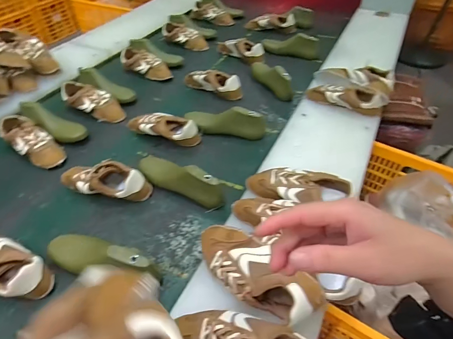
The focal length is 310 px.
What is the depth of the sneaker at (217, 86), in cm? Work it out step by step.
Edge pixels: (184, 78), (242, 92)
Actual span across the view ~ 21.7 cm
Span in the image = sqrt((242 - 184)**2 + (92 - 78)**2) = 60 px
Depth = focal length * actual span / span in the image = 310 * 21.7 / 60 = 112.1 cm
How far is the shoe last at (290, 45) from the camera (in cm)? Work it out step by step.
Edge pixels: (261, 40), (319, 49)
Actual span across the view ~ 24.7 cm
Span in the image = sqrt((319 - 261)**2 + (49 - 40)**2) = 59 px
Depth = focal length * actual span / span in the image = 310 * 24.7 / 59 = 129.8 cm
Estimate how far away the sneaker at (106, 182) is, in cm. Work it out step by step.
Edge pixels: (60, 176), (153, 189)
Actual span across the view ~ 24.2 cm
Span in the image = sqrt((153 - 60)**2 + (189 - 176)**2) = 94 px
Depth = focal length * actual span / span in the image = 310 * 24.2 / 94 = 79.8 cm
